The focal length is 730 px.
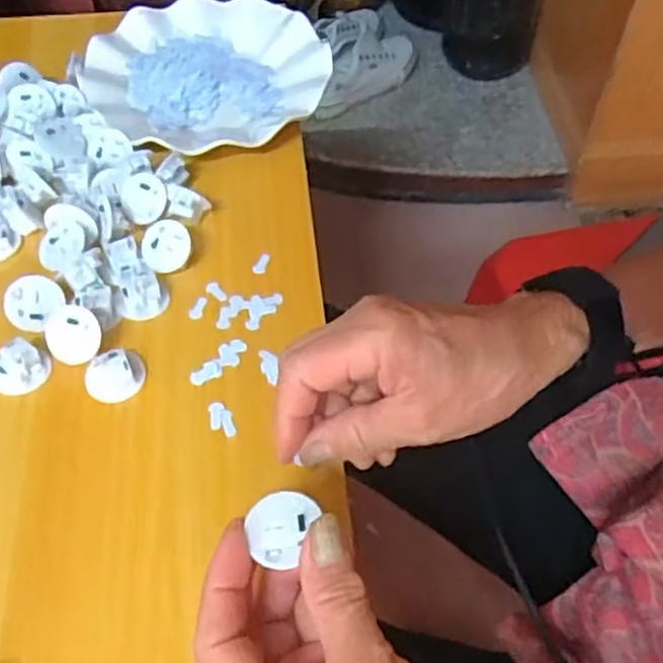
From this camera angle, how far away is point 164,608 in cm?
34.8

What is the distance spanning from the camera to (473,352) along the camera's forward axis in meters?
0.31

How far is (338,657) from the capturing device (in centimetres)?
25.8

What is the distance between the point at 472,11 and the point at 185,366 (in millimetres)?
1024

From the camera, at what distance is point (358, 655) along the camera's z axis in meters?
0.26

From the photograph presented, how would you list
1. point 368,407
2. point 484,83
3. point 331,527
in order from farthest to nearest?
point 484,83 → point 368,407 → point 331,527

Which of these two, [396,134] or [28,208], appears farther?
[396,134]

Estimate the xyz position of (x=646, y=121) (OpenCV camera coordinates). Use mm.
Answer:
(464, -309, 1072)

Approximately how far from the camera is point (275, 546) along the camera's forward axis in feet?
0.97

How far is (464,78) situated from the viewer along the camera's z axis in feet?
4.28

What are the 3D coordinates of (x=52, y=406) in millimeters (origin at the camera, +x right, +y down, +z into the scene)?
(-157, 42, 412)

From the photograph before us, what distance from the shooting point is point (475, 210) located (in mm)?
1227

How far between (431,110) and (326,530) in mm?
1085

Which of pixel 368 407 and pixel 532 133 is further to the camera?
pixel 532 133

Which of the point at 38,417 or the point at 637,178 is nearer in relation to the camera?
the point at 38,417

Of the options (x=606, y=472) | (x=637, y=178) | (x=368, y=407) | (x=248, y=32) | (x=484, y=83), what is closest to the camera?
(x=368, y=407)

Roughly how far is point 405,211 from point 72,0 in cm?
63.0

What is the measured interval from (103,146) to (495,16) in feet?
3.07

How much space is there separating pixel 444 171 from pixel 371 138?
5.25 inches

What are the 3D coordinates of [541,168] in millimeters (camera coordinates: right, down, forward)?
(341, -265, 1184)

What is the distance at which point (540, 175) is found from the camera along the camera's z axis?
1.19m

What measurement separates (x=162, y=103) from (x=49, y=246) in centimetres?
15.2

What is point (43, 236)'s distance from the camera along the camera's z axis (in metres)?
0.46
